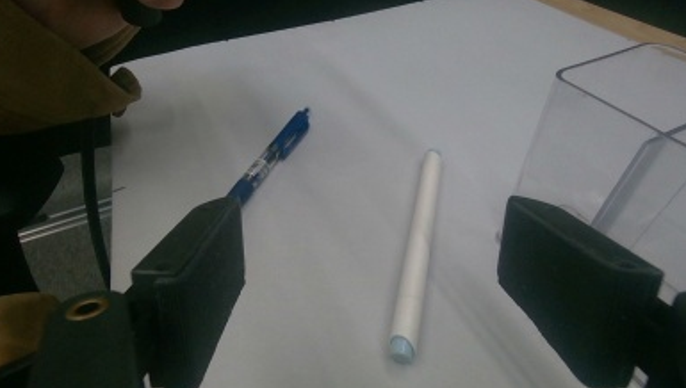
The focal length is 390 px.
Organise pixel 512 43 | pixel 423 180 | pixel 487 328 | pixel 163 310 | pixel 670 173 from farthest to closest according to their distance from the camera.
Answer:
1. pixel 512 43
2. pixel 423 180
3. pixel 487 328
4. pixel 670 173
5. pixel 163 310

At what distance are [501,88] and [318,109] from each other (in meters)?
0.16

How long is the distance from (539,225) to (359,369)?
125mm

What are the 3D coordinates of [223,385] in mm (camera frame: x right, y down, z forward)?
(-54, 87, 172)

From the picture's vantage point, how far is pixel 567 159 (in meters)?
0.16

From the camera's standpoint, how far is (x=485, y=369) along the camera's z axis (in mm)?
175

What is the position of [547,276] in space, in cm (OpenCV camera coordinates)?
(4.1, 1.7, 7.8)

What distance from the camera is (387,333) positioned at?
18.8cm

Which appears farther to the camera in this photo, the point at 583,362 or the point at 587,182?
the point at 587,182

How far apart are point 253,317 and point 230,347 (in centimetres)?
1.8

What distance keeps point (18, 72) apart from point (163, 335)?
0.26 metres

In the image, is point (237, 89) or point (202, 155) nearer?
point (202, 155)

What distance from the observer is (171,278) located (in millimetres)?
62

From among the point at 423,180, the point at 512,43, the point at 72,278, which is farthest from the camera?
the point at 72,278

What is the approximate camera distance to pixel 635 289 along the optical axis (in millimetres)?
65

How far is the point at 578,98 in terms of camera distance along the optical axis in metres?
0.15

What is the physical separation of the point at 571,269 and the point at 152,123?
0.33 metres

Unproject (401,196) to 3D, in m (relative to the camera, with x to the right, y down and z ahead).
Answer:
(0.038, 0.002, 0.254)

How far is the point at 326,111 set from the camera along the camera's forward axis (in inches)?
12.91

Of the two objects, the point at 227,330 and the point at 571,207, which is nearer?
the point at 571,207

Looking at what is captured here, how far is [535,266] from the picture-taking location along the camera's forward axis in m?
0.08

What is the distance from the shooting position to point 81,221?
1.12 metres

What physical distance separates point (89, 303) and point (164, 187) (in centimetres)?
22.3
